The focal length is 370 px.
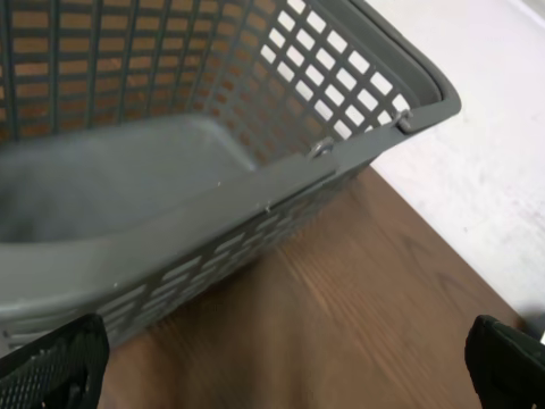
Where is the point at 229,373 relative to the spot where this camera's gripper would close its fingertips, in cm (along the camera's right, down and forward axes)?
(-4.5, 13.4, 27.2)

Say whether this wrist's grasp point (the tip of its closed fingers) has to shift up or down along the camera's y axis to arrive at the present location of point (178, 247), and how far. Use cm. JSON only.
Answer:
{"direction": "up", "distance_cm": 2.0}

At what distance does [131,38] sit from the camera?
0.38 metres

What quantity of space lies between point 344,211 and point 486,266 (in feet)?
0.99

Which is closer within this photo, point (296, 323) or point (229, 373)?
point (229, 373)

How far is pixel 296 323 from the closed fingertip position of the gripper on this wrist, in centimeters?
36.0

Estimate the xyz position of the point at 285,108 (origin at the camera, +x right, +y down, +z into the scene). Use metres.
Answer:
(0.017, -0.119, 0.458)

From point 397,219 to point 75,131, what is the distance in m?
0.53

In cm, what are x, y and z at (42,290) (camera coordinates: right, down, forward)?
(-5.3, 2.0, 8.7)

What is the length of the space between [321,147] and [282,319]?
30.8cm

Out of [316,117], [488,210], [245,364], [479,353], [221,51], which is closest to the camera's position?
[479,353]

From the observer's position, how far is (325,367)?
417 millimetres

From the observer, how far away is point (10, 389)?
6.6 centimetres

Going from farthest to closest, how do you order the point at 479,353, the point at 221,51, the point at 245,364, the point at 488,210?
the point at 488,210, the point at 221,51, the point at 245,364, the point at 479,353

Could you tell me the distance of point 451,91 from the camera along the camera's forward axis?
332mm

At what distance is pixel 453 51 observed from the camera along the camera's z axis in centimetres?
59.5

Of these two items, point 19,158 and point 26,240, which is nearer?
point 26,240

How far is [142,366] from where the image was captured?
338 mm

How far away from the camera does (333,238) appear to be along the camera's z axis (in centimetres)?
55.9

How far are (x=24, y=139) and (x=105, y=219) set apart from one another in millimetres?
117

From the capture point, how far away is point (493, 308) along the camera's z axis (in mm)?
630

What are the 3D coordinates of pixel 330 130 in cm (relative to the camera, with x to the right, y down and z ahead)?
(6.9, -8.6, 42.6)

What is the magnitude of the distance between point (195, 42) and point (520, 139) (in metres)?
0.52

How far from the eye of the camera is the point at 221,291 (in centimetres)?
42.0

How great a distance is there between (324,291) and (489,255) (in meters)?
0.37

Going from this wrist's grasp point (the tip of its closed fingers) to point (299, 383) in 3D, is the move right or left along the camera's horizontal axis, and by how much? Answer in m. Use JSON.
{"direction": "right", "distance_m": 0.026}
